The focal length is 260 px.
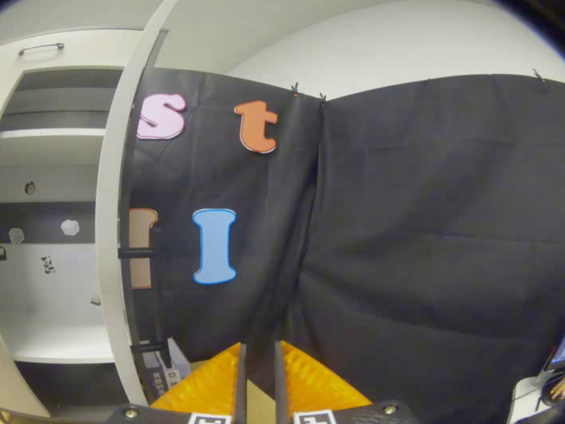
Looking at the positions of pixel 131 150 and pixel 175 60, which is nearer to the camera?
pixel 131 150

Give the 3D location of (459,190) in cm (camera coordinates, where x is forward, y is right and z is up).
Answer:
(70.9, 60.3, 10.0)

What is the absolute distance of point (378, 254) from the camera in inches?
35.85

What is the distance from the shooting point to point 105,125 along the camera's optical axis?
56.4 centimetres

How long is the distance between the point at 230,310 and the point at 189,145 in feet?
2.678

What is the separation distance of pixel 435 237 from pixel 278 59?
2.071 meters

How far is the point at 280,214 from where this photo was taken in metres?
1.110

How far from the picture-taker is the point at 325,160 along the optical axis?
1.201 metres

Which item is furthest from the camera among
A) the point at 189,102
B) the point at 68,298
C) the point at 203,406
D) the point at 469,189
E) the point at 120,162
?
the point at 189,102

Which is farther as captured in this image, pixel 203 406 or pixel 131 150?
pixel 131 150

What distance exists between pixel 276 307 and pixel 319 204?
591 millimetres

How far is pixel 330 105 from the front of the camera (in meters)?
1.242

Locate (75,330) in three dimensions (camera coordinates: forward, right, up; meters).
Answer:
(0.393, -0.496, -0.311)

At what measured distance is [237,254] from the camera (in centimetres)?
103.8

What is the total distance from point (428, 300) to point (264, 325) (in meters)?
0.759

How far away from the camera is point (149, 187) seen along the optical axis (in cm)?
87.2

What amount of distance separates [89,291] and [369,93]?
4.614 feet

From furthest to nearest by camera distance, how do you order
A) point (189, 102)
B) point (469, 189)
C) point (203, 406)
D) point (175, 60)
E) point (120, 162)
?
point (175, 60)
point (189, 102)
point (469, 189)
point (120, 162)
point (203, 406)

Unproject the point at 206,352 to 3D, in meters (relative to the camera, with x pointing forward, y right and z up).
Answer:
(0.958, -0.338, -0.729)

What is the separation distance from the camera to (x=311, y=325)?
1062mm

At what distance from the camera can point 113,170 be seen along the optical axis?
0.142 meters

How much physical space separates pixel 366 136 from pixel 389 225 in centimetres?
45.4

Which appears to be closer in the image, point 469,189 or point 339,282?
point 469,189
